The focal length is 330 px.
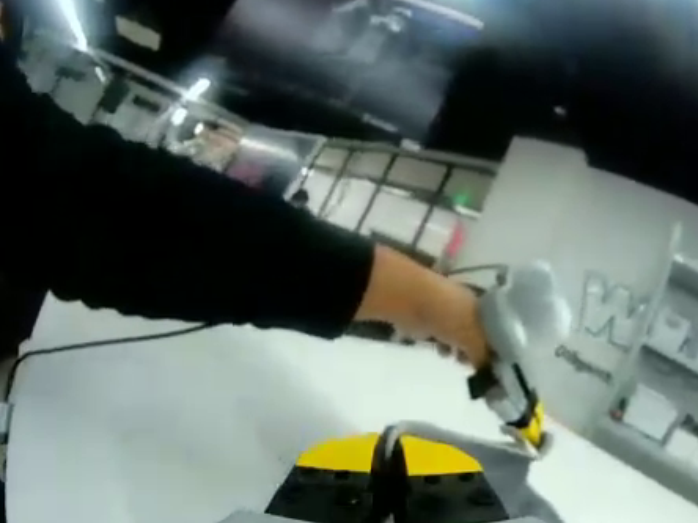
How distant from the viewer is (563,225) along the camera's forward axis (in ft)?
7.830

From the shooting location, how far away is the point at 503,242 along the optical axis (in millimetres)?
2637

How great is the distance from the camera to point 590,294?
2.114 meters

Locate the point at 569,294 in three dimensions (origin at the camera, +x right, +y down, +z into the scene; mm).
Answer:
(1747, 240, 2227)

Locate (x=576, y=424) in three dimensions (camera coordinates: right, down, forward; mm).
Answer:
(1703, 1227, 1871)

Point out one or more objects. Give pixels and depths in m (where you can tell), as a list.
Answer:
- table (154, 426): 0.245 m
- black sleeve (123, 230): 0.175 m
- towel (524, 497)

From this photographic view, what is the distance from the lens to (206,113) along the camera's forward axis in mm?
4311

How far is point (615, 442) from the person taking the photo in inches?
61.19

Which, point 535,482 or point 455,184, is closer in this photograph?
point 535,482

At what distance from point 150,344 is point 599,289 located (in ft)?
9.147

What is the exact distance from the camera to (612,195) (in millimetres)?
2142

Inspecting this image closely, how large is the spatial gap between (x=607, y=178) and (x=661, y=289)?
1330 mm

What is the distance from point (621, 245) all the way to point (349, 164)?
4324mm

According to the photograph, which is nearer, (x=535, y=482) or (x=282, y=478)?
(x=282, y=478)

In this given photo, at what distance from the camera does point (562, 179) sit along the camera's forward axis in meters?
2.425

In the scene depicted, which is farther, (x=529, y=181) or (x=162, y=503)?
(x=529, y=181)

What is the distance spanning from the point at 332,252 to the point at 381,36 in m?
0.565

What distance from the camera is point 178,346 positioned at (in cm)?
40.7
